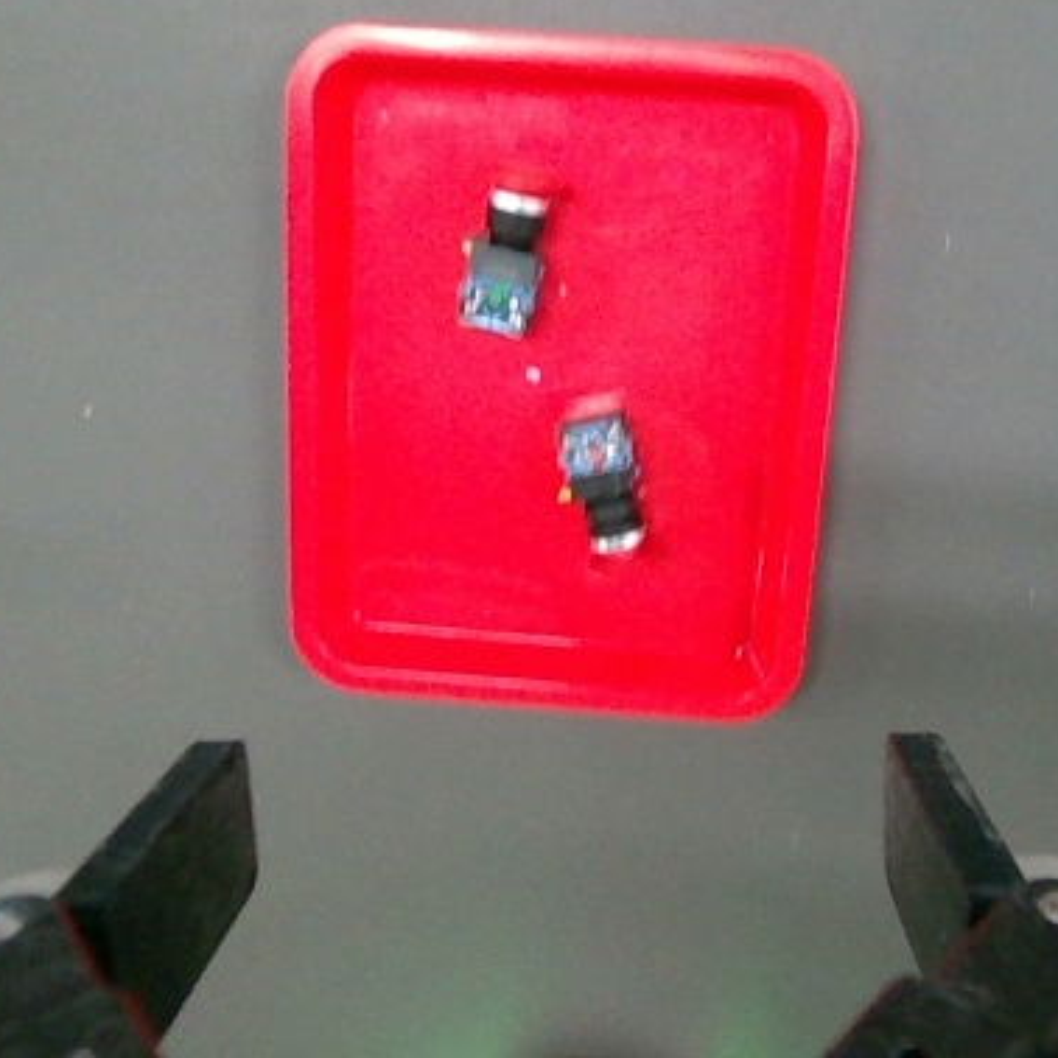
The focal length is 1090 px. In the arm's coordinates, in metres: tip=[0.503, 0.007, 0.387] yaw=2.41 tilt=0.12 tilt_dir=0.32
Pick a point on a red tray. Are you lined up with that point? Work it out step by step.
Red tray: at (692, 163)
Where the gripper would land: (665, 374)
Gap right in the image: about 0.014 m
Gap up in the image: about 0.104 m
Image right, in the arm's axes = (cos(yaw), sin(yaw)) = (cos(2.41), sin(2.41)) = (-0.744, 0.668)
Image up, in the arm's axes = (-sin(yaw), cos(yaw)) = (-0.668, -0.744)
Move = gap right * image right + gap up * image up = 0.014 * (-0.744, 0.668) + 0.104 * (-0.668, -0.744) = (-0.080, -0.068) m
New position = tip + move = (0.503, 0.007) + (-0.080, -0.068) = (0.423, -0.061) m
Distance to move = sqrt((-0.080)^2 + (-0.068)^2) = 0.105 m
Lined up (within 0.02 m)? 0.105 >= 0.02, so no
